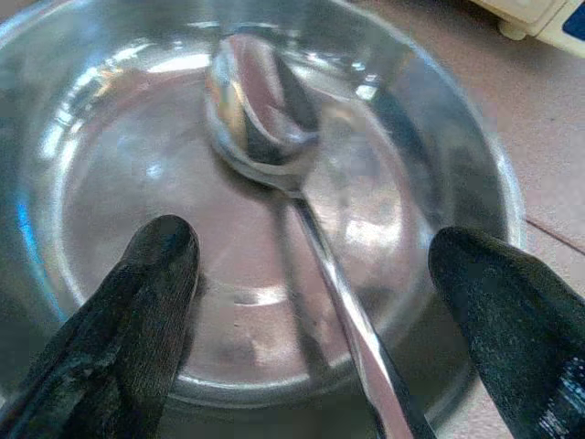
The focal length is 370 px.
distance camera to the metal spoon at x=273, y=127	0.119 metres
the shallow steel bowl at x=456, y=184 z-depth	0.139 metres
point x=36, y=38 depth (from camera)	0.118 metres
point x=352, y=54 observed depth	0.149 metres
